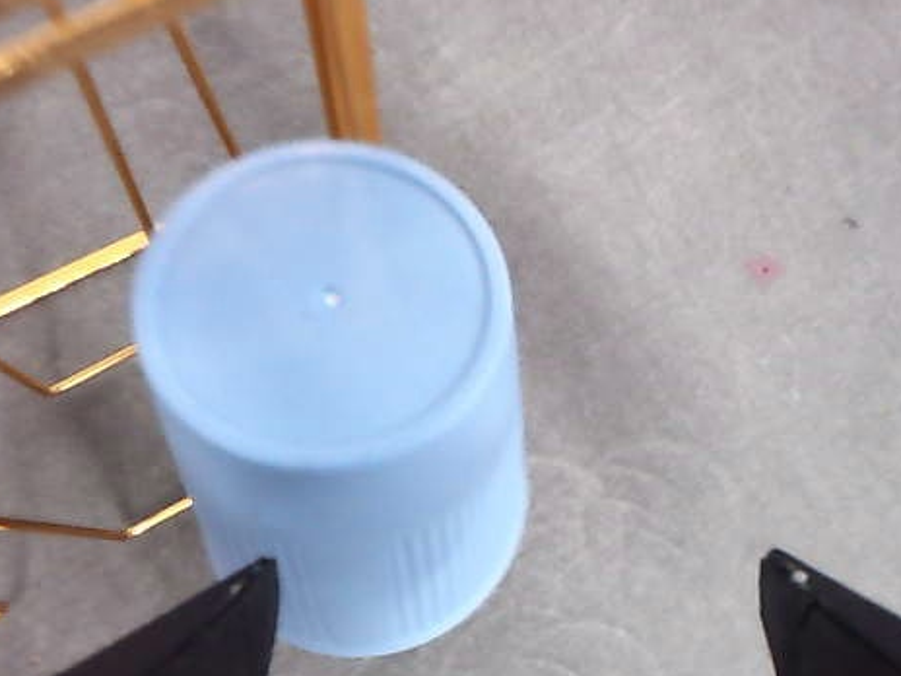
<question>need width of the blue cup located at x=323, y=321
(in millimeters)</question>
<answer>58</answer>
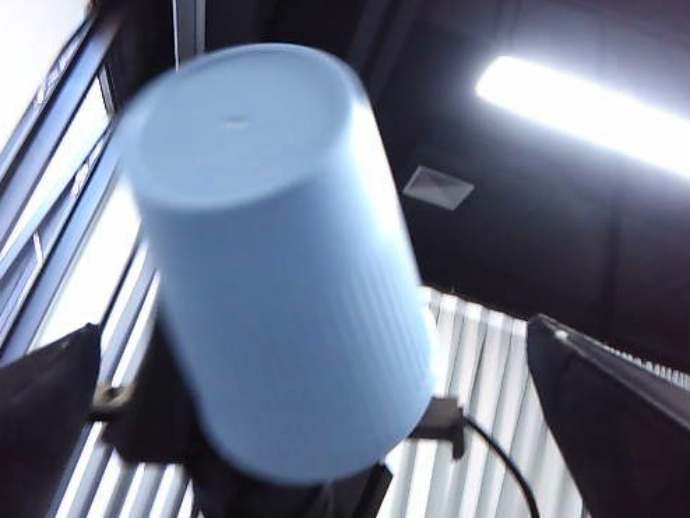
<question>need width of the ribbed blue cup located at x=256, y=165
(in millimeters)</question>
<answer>69</answer>
